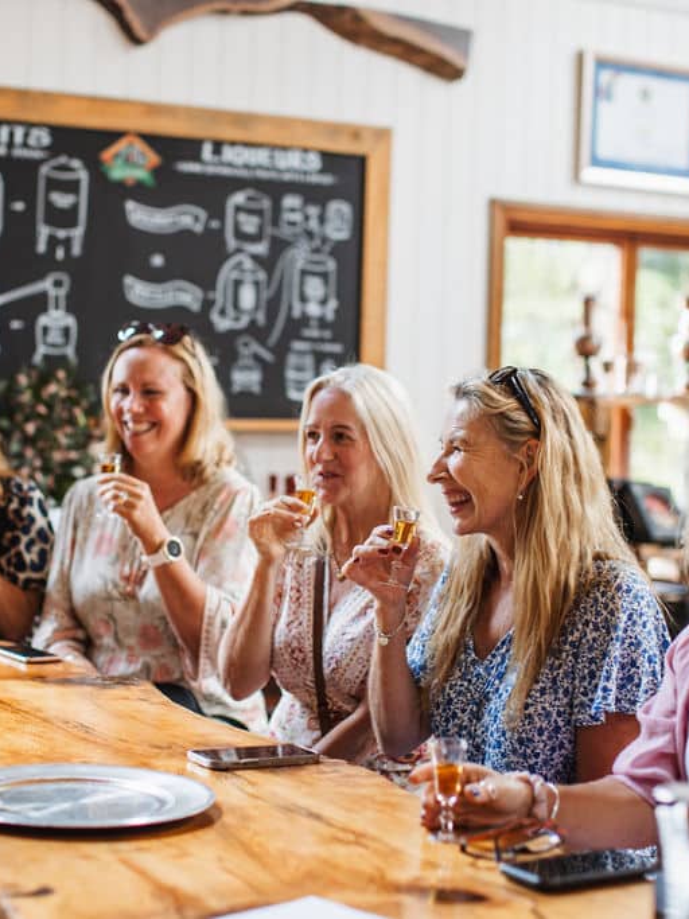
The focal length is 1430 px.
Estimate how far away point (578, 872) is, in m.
1.61
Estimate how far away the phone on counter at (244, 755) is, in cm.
212.3
